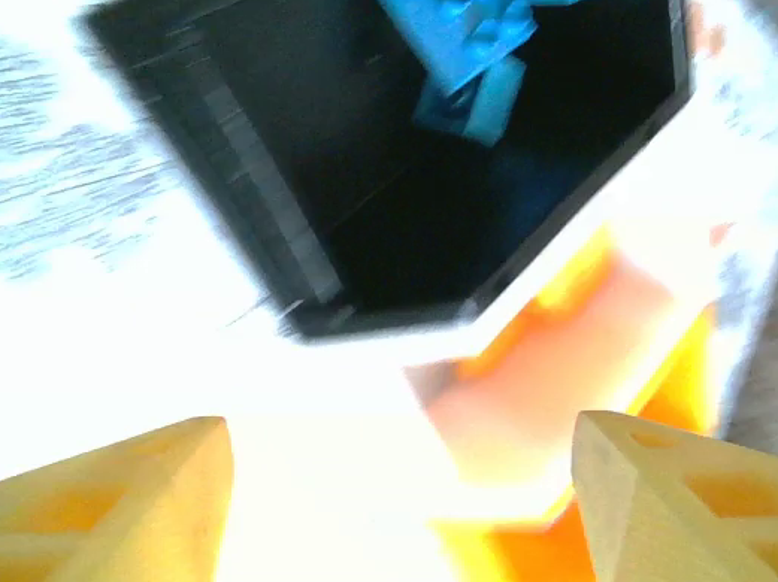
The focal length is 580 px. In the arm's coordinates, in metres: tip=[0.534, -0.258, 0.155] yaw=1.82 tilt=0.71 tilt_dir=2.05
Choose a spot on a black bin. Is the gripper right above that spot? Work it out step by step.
Black bin: at (253, 149)
Going straight down, the gripper lands at: (143, 245)
Offset right in the picture ≈ 0.020 m
Offset up in the picture ≈ 0.034 m
Picture right, in the arm's axes = (cos(yaw), sin(yaw)) = (cos(1.82), sin(1.82)) = (-0.247, 0.969)
Picture up, in the arm's axes = (-sin(yaw), cos(yaw)) = (-0.969, -0.247)
Move = offset right × picture right + offset up × picture up = 0.020 × (-0.247, 0.969) + 0.034 × (-0.969, -0.247) = (-0.038, 0.011) m
New position = tip + move = (0.534, -0.258) + (-0.038, 0.011) = (0.496, -0.247) m
Length of the move = √((-0.038)² + 0.011²) = 0.040 m
Lined up (within 0.02 m)? 0.040 ≥ 0.02, so no
